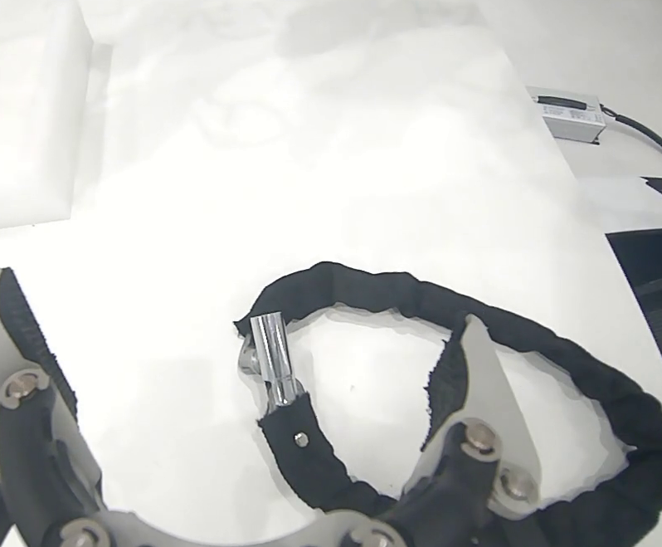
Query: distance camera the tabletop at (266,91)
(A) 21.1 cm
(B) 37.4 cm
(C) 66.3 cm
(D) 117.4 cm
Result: (B) 37.4 cm
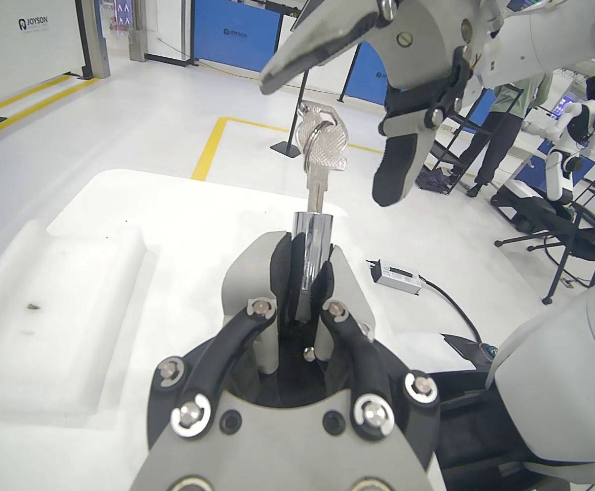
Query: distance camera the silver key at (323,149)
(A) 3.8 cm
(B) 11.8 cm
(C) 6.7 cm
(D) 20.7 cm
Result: (B) 11.8 cm
